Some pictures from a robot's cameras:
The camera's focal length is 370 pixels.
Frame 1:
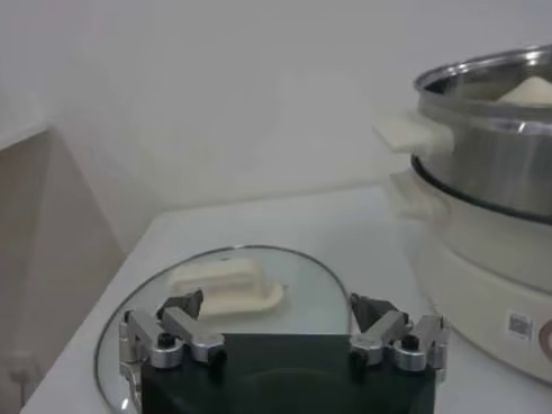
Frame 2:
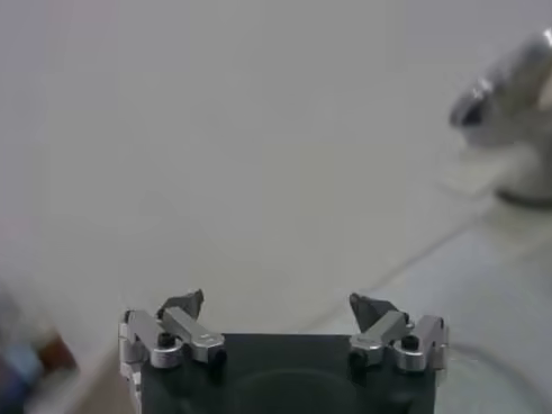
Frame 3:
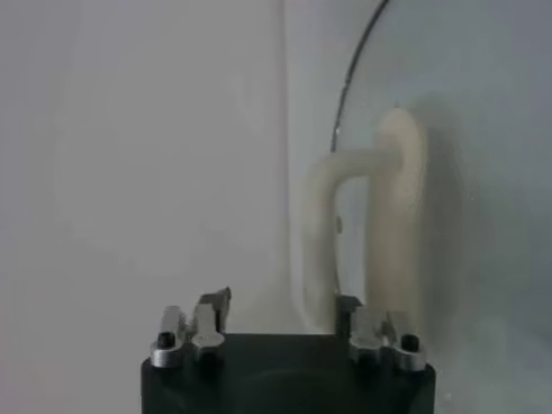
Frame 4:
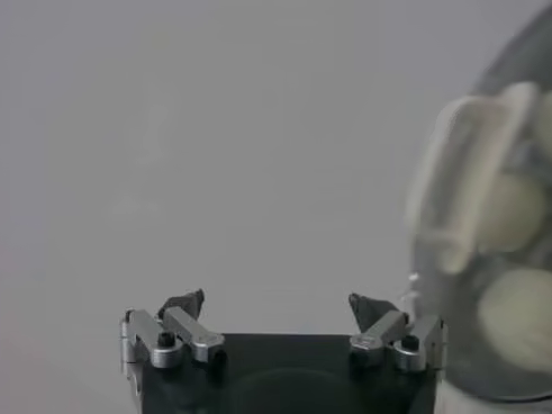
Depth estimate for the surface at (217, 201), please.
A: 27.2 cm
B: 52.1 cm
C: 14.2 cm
B
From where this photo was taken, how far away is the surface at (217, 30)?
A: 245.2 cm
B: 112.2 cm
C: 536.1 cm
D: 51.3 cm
D
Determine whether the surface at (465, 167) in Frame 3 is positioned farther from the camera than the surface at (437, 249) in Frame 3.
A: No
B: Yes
A
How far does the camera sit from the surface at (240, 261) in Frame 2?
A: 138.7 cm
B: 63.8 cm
B
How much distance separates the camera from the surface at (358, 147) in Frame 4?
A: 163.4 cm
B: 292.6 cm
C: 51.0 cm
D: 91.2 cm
C
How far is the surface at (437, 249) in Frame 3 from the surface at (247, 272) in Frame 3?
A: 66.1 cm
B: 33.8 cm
B
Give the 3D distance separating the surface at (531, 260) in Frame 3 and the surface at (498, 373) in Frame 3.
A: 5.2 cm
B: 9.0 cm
A
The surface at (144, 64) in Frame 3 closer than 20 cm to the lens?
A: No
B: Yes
A
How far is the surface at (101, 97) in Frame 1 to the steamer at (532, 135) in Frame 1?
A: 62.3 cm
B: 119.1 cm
A
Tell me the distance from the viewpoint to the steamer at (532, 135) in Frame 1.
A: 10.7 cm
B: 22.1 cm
B
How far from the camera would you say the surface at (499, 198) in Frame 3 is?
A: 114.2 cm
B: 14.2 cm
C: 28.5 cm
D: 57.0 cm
B
